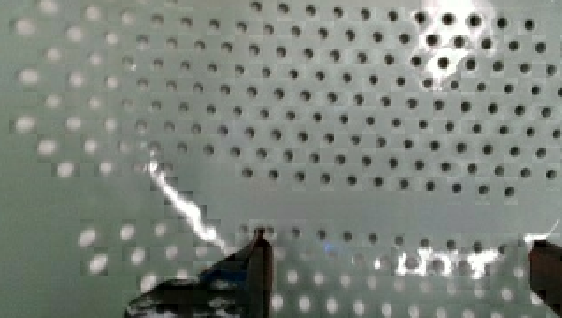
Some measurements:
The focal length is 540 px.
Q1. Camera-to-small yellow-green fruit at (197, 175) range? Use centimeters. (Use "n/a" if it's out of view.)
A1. n/a

